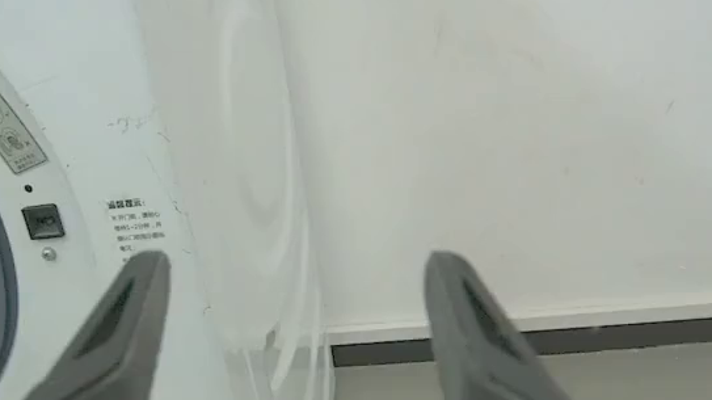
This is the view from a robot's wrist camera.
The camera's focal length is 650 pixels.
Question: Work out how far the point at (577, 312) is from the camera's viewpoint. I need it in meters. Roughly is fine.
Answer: Its depth is about 0.95 meters.

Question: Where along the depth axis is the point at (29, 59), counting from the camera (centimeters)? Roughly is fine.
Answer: Looks like 33 centimeters.

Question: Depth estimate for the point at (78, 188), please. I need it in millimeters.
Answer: The camera is 352 millimeters from the point at (78, 188).

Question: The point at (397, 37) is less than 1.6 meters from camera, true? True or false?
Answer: True

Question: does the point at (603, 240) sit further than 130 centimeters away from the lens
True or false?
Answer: False

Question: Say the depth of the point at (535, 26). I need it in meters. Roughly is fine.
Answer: 0.82 meters from the camera.

